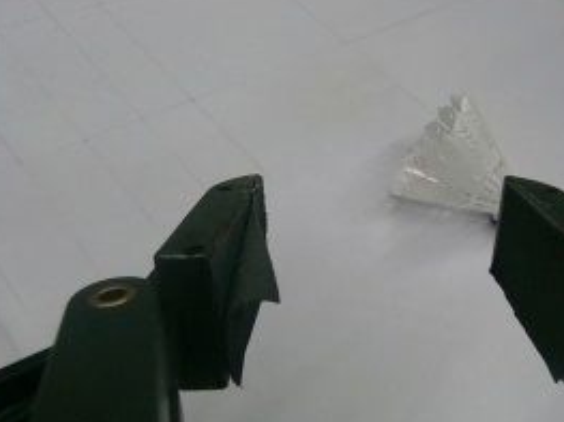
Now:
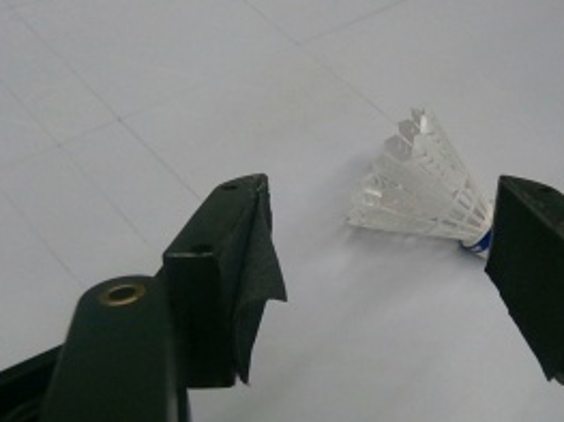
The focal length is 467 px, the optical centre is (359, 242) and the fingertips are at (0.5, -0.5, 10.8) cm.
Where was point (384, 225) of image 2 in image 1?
[424, 198]
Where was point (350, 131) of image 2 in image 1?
[393, 118]
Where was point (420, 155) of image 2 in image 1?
[460, 131]
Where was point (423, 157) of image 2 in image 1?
[463, 133]
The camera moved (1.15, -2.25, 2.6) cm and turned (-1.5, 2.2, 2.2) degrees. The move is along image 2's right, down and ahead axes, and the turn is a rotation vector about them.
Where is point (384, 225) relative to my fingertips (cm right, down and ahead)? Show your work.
In image 1: (424, 198)
Lens distortion: small
Corrected for the turn = (424, 198) rotated by (1.5, -2.2, -2.2) degrees = (404, 184)
Shift in y = 184 − 225 = -41 px
Pixels from centre = 184 − 242 = -58 px
Depth = (focal length × move down − pixels from centre × move ahead) ÷ shift = (467 × (-2.25) − (-58) × 2.6) ÷ (-41) = (-1050.75 − (-150.8)) ÷ (-41) = -899.95 ÷ (-41) = 22.0 cm
Right of the camera = (x − centre x) × depth ÷ focal length = (384 − 359) × 22.0 ÷ 467 = 1.2 cm
Down from the camera = (y − centre y) × depth ÷ focal length = (225 − 242) × 22.0 ÷ 467 = -0.8 cm
Offset = (right, down, depth) − fingertips = (1.2, -0.8, 22.0) − (0.5, -0.5, 10.8) = (0.7, -0.3, 11.2) cm
Would closing now pinch that exact spot? no
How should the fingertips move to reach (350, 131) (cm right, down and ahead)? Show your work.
In image 1: (393, 118)
Lens distortion: small
Corrected for the turn = (393, 118) rotated by (1.5, -2.2, -2.2) degrees = (370, 104)
Shift in y = 104 − 131 = -27 px
Pixels from centre = 104 − 242 = -138 px
Depth = (focal length × move down − pixels from centre × move ahead) ÷ shift = (467 × (-2.25) − (-138) × 2.6) ÷ (-27) = (-1050.75 − (-358.8)) ÷ (-27) = -691.95 ÷ (-27) = 25.6 cm
Right of the camera = (x − centre x) × depth ÷ focal length = (350 − 359) × 25.6 ÷ 467 = -0.5 cm
Down from the camera = (y − centre y) × depth ÷ focal length = (131 − 242) × 25.6 ÷ 467 = -6.1 cm
Offset = (right, down, depth) − fingertips = (-0.5, -6.1, 25.6) − (0.5, -0.5, 10.8) = (-1.0, -5.6, 14.8) cm
Would closing now pinch that exact spot? no
